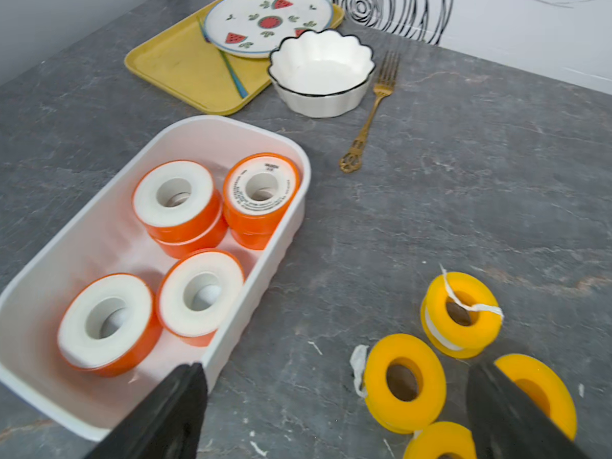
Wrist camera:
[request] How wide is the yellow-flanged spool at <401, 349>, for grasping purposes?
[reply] Approximately 2.3 inches.
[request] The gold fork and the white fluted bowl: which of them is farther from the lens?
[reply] The white fluted bowl is the farther one.
